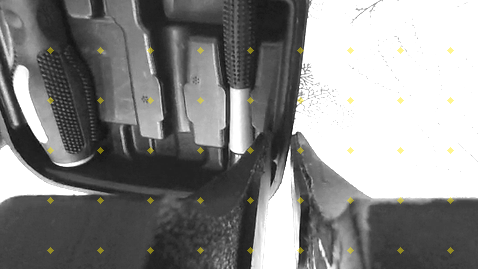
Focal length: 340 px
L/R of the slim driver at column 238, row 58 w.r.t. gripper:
left
